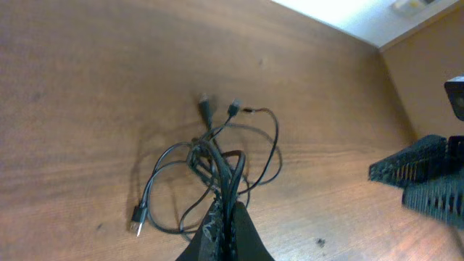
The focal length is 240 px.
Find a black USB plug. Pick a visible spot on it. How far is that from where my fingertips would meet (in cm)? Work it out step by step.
Where the fingertips would meet: at (230, 214), depth ≈ 9.5 cm
Black USB plug: at (139, 216), depth ≈ 26.3 cm
Forward = object depth - fingertip depth = 26.3 - 9.5 = 16.8 cm
Right of the fingertips ≈ -10.3 cm
Down from the fingertips ≈ 6.2 cm
Total distance = √(forward² + right² + down²) = √(16.8² + (-10.3)² + 6.2²) = 20.7 cm
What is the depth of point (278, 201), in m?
0.387
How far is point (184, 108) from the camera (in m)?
0.346
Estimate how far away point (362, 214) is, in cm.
50.5
